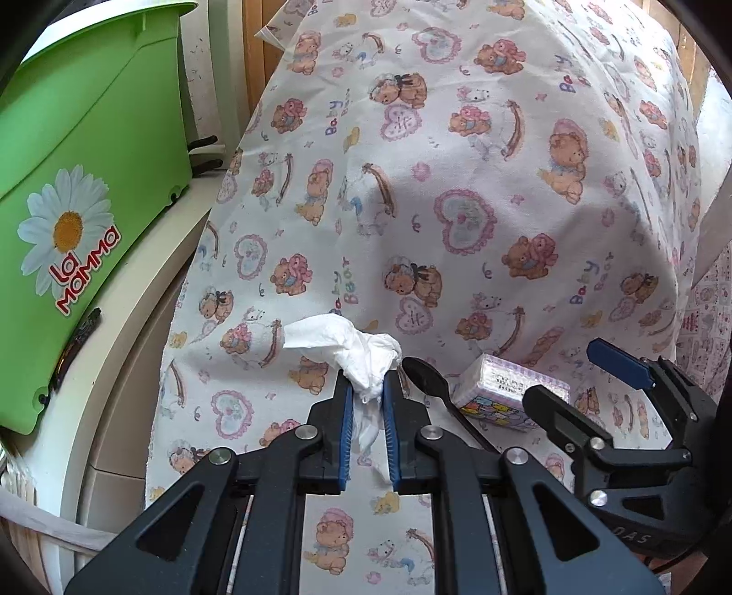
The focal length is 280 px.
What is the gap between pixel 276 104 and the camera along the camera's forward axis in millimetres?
179

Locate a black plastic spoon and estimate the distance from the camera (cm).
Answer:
(428, 379), 17.8 cm

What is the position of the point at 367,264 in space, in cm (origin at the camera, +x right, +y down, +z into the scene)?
(0.2, -2.4, 16.0)

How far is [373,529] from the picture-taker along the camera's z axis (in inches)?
5.43

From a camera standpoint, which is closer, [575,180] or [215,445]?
[575,180]

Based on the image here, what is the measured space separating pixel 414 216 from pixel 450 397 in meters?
0.127

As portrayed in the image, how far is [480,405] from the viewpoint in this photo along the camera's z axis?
158 millimetres

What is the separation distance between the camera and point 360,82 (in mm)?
148

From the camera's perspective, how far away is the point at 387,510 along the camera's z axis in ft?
0.480

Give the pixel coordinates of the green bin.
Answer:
(78,197)

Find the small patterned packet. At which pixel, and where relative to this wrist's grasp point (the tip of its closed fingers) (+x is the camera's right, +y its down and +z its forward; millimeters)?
(508, 396), offset (85, 19, 13)

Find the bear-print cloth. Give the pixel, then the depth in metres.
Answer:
(457, 183), 0.129 metres

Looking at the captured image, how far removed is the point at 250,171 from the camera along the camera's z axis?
204 millimetres

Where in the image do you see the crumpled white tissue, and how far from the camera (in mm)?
(348, 349), 113 mm

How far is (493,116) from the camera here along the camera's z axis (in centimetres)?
11.9

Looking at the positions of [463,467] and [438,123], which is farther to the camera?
[438,123]

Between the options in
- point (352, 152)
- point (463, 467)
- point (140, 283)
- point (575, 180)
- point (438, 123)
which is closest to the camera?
point (463, 467)

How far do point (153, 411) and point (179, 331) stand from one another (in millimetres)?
131

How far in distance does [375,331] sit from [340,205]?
0.279 feet

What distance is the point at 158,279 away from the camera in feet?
0.727

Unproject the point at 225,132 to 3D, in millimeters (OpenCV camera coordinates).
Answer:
(-177, -221, 278)

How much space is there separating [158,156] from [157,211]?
0.218 feet
